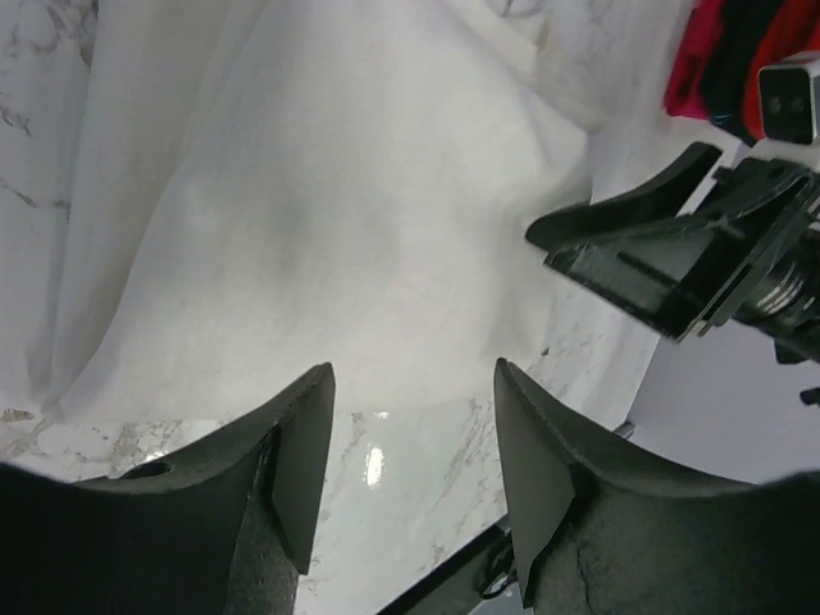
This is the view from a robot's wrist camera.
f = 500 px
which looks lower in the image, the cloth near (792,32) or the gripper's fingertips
the gripper's fingertips
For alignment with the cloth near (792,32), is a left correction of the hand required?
nope
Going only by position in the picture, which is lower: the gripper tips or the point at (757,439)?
the point at (757,439)
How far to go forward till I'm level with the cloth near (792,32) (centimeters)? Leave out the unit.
30.1
